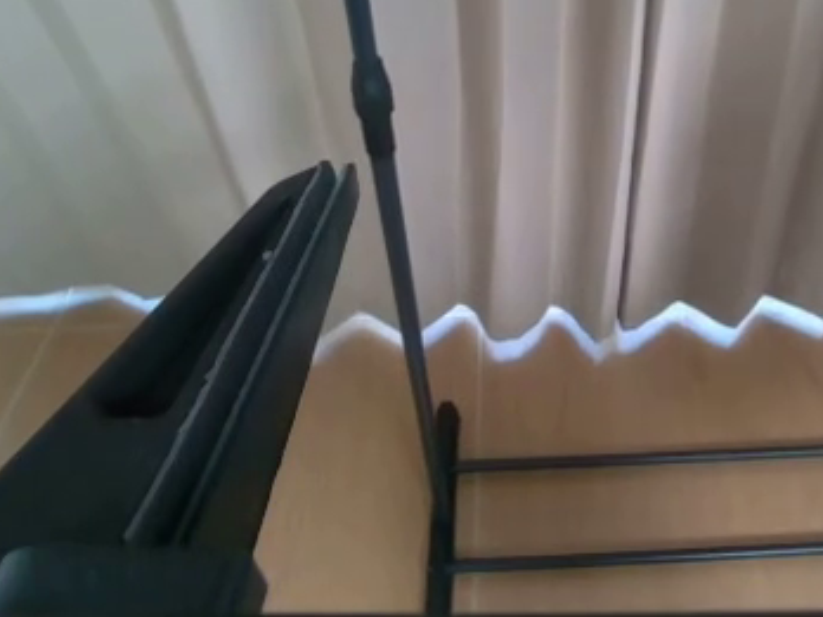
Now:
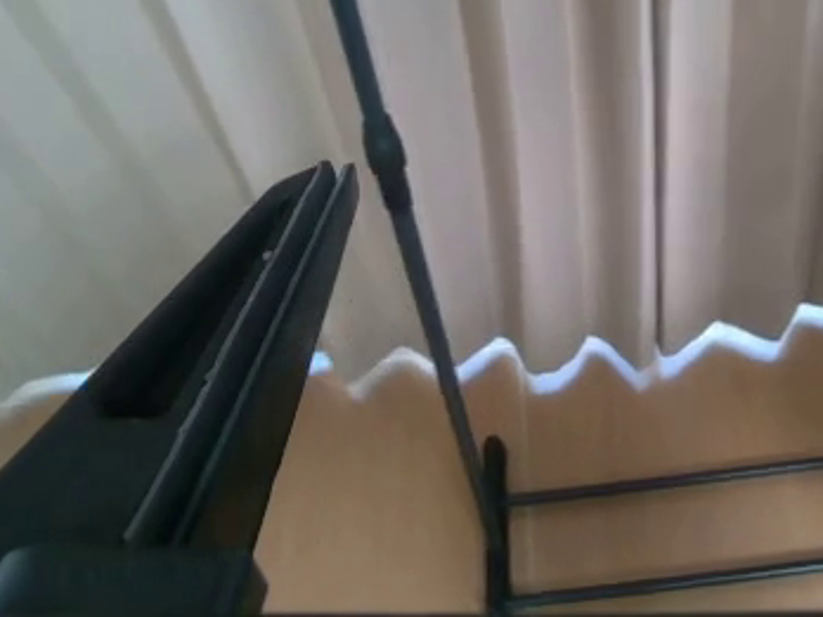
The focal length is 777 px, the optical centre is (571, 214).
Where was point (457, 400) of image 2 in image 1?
[421, 369]
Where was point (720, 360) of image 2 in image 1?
[678, 340]
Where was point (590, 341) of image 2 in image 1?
[552, 311]
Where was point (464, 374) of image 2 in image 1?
[426, 340]
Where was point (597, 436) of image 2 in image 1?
[552, 409]
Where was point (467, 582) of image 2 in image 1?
[411, 545]
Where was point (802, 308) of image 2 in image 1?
[764, 300]
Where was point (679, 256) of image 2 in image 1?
[650, 238]
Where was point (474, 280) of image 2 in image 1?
[443, 243]
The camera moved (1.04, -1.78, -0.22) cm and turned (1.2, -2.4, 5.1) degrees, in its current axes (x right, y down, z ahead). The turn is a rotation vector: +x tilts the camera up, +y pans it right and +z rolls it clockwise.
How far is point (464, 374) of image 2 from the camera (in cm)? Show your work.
In image 1: (426, 340)
Lens distortion: small
With the camera's turn undone = (426, 340) rotated by (-1.2, 2.4, -5.1) degrees = (471, 367)
Shift in x = 471 - 464 = 7 px, too small to triangulate
Depth ≈ 148.4 cm
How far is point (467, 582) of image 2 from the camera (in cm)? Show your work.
In image 1: (411, 545)
Lens distortion: small
With the camera's turn undone = (411, 545) rotated by (-1.2, 2.4, -5.1) degrees = (474, 574)
Shift in y = 574 - 582 = -8 px, too small to triangulate
Depth ≈ 121.1 cm
